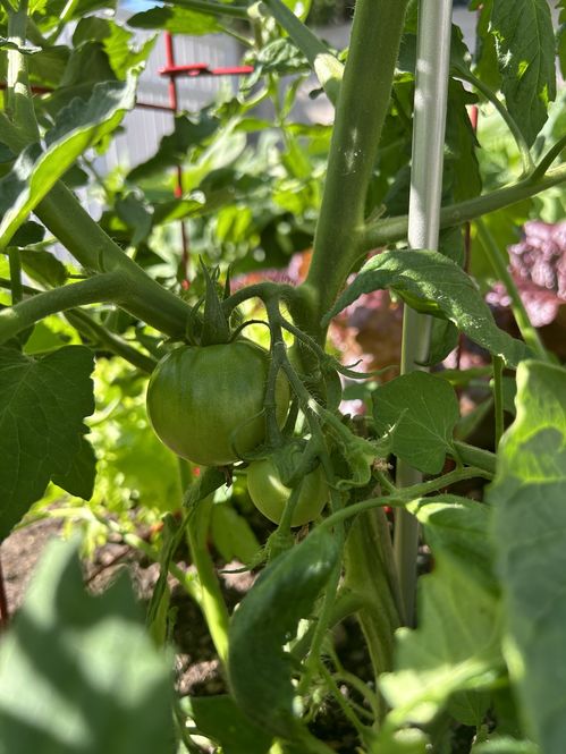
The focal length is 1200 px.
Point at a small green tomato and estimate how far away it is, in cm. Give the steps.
Pixel: (280, 493)
Edge pixels: (247, 481), (324, 505)
Apparent size = √((324 − 247)² + (505 − 481)²) = 81 px
Real size ≈ 3.3 cm
Distance = focal length × real size ÷ apparent size = 1200 × 3.3 ÷ 81 = 48.9 cm
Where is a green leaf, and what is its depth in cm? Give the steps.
Pixel: (273, 630)
Edge pixels: (251, 719), (314, 531)
Apparent size = √((314 − 251)² + (719 − 531)²) = 198 px
Real size ≈ 6.4 cm
Distance = focal length × real size ÷ apparent size = 1200 × 6.4 ÷ 198 = 38.8 cm
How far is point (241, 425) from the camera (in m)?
0.496
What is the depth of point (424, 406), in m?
0.520
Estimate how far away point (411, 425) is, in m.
0.520
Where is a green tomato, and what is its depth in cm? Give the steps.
Pixel: (213, 400)
Edge pixels: (151, 423), (283, 375)
Apparent size = √((283 − 151)² + (423 − 375)²) = 140 px
Real size ≈ 6.0 cm
Distance = focal length × real size ÷ apparent size = 1200 × 6.0 ÷ 140 = 51.4 cm
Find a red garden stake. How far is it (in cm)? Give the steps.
Pixel: (175, 109)
Edge pixels: (170, 34), (182, 286)
Apparent size = √((182 − 170)² + (286 − 34)²) = 252 px
Real size ≈ 21.4 cm
Distance = focal length × real size ÷ apparent size = 1200 × 21.4 ÷ 252 = 101.9 cm
